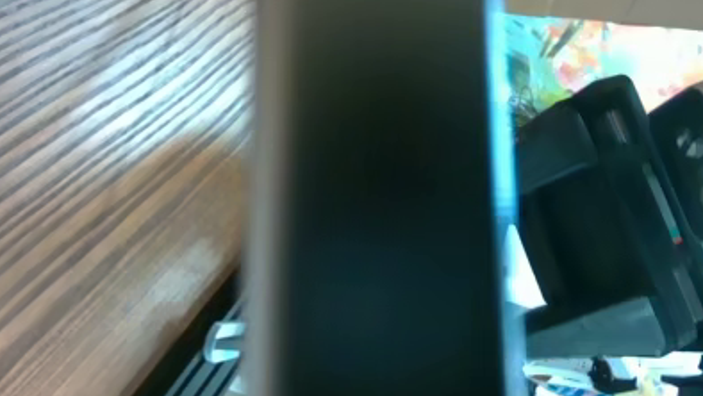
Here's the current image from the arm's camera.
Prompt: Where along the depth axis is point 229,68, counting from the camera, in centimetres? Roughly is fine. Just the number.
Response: 37

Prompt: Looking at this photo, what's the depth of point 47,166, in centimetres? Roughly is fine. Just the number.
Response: 27

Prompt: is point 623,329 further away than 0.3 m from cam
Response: no

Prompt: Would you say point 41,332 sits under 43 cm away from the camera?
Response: yes

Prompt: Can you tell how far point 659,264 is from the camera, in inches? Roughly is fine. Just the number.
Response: 7

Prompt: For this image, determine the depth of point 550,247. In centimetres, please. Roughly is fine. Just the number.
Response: 20

